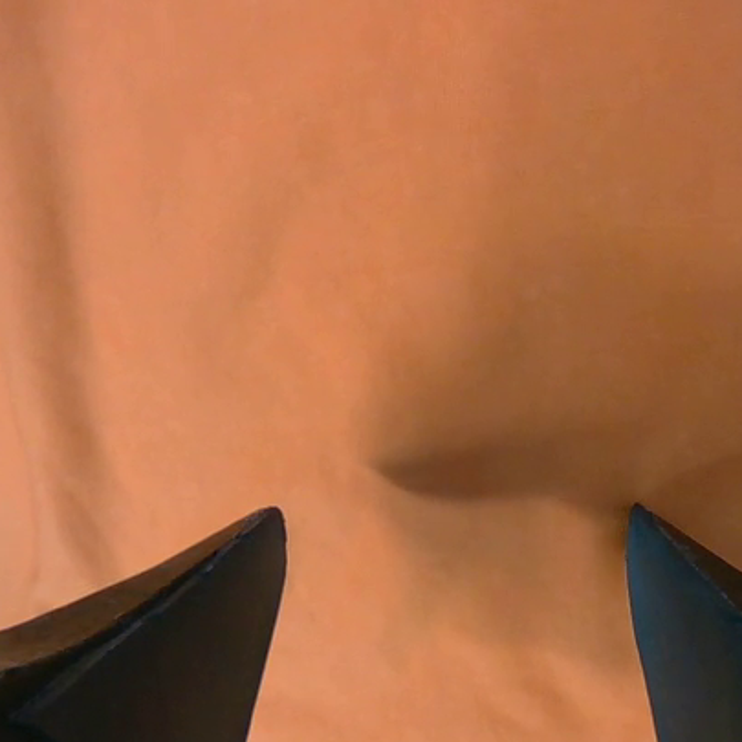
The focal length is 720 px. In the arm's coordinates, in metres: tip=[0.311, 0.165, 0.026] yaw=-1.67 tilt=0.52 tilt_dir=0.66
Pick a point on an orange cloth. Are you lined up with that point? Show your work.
Orange cloth: pixel (457, 279)
Going straight down, the gripper lands at: (477, 491)
Offset right in the picture ≈ -0.003 m
Offset up in the picture ≈ 0.048 m
Picture right, in the arm's axes = (cos(yaw), sin(yaw)) = (cos(-1.67), sin(-1.67)) = (-0.099, -0.995)
Picture up, in the arm's axes = (-sin(yaw), cos(yaw)) = (0.995, -0.099)
Move = offset right * picture right + offset up * picture up = -0.003 * (-0.099, -0.995) + 0.048 * (0.995, -0.099) = (0.048, -0.002) m
New position = tip + move = (0.311, 0.165) + (0.048, -0.002) = (0.359, 0.163) m
Length of the move = sqrt(0.048^2 + (-0.002)^2) = 0.048 m
Lined up (within 0.02 m)? 0.048 >= 0.02, so no
